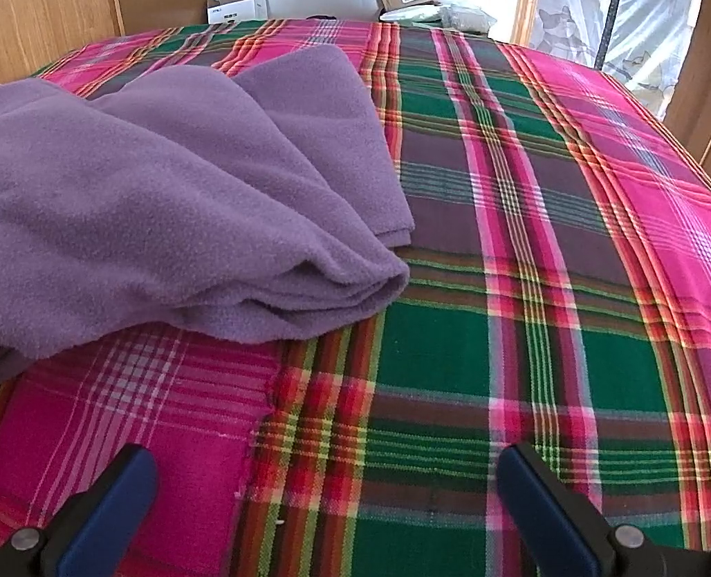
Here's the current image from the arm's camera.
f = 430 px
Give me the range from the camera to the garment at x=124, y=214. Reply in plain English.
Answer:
From where the picture was taken, the garment at x=124, y=214 is about 10.0 cm away.
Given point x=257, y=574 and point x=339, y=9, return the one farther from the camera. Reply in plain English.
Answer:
Comparing point x=339, y=9 and point x=257, y=574, the more distant object is point x=339, y=9.
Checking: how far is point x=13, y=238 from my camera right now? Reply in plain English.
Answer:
From the look of it, point x=13, y=238 is 9.4 cm from the camera.
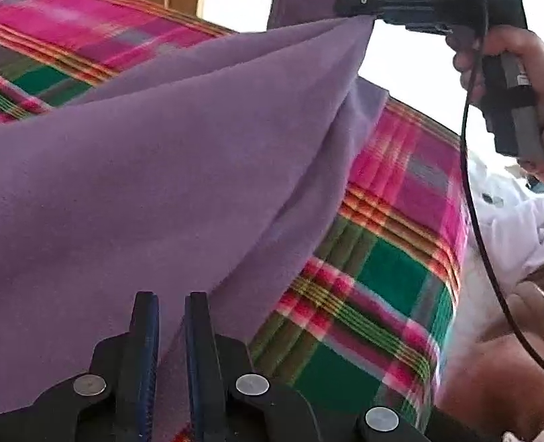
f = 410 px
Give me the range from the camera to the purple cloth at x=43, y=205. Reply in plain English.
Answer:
From where the picture was taken, the purple cloth at x=43, y=205 is about 14.9 cm away.
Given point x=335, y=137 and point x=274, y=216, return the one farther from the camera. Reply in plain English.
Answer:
Comparing point x=274, y=216 and point x=335, y=137, the more distant object is point x=335, y=137.
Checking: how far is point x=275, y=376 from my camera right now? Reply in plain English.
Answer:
From the look of it, point x=275, y=376 is 15.9 cm from the camera.
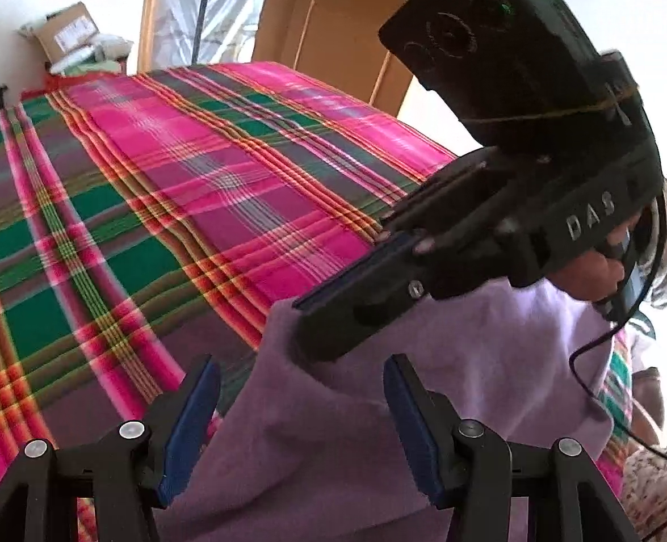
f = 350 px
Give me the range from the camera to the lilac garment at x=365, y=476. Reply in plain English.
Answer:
From where the picture was taken, the lilac garment at x=365, y=476 is about 12.5 cm away.
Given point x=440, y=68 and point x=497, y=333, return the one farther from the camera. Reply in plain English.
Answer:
Comparing point x=497, y=333 and point x=440, y=68, the more distant object is point x=497, y=333.
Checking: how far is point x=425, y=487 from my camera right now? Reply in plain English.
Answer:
From the look of it, point x=425, y=487 is 6.5 cm from the camera.
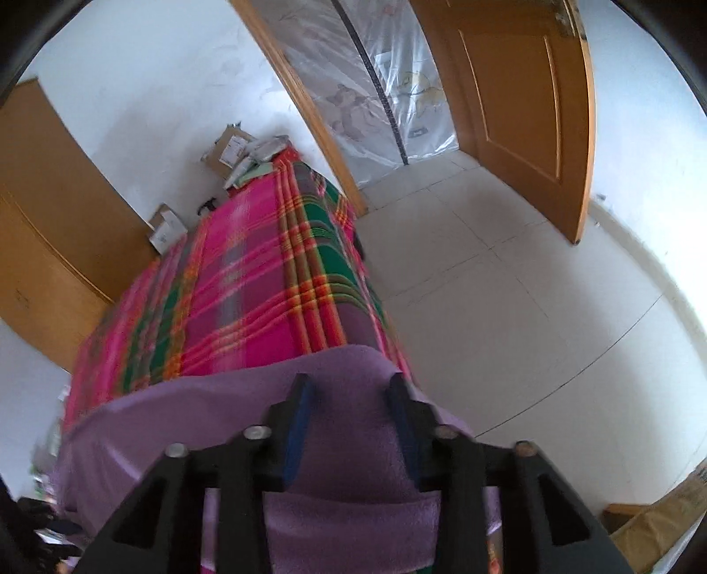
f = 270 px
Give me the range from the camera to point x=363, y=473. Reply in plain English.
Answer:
From where the picture was taken, point x=363, y=473 is about 9.7 cm away.
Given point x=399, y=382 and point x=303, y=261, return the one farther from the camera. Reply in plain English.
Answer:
Comparing point x=303, y=261 and point x=399, y=382, the more distant object is point x=303, y=261.
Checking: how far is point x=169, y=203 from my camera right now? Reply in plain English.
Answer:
From the look of it, point x=169, y=203 is 108.2 cm from the camera.
